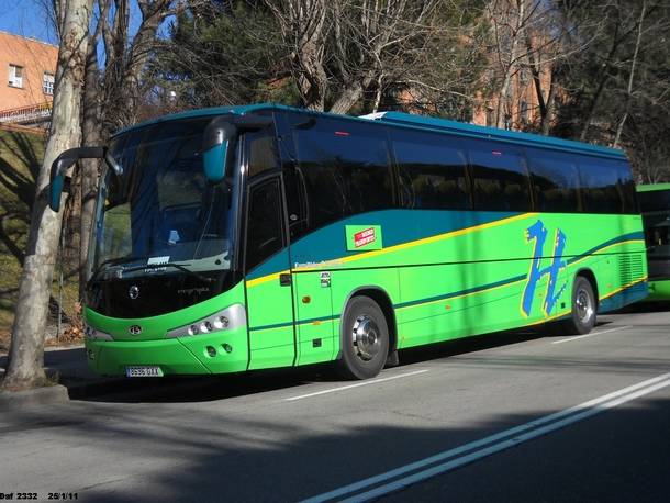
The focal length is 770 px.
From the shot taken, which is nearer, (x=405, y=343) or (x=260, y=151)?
(x=260, y=151)

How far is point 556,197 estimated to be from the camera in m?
14.8

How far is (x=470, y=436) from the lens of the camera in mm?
6910

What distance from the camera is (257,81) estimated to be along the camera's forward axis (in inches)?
726

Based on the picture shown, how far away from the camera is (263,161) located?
9.30m

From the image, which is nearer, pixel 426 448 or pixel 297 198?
pixel 426 448

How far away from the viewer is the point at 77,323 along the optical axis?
646 inches

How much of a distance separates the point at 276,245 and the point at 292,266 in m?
0.36

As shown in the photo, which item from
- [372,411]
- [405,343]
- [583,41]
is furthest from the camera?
[583,41]

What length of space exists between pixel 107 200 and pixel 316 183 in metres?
2.67

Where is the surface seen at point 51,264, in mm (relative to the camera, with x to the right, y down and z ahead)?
(-3840, 171, 10445)

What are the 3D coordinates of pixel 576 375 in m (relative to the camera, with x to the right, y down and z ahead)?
(3.16, 1.62, 10.12)

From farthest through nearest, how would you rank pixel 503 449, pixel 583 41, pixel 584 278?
1. pixel 583 41
2. pixel 584 278
3. pixel 503 449

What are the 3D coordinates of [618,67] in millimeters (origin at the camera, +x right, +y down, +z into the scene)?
(10065, -6522, 27375)

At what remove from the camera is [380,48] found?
53.1 ft

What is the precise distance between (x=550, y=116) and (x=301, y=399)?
22.4 m

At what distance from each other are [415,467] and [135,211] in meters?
5.01

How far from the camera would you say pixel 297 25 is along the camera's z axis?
52.6ft

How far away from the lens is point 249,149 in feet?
30.1

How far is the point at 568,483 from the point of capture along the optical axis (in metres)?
5.50

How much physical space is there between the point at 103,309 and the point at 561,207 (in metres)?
9.21

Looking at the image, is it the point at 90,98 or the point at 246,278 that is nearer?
the point at 246,278

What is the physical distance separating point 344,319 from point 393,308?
1.05 m
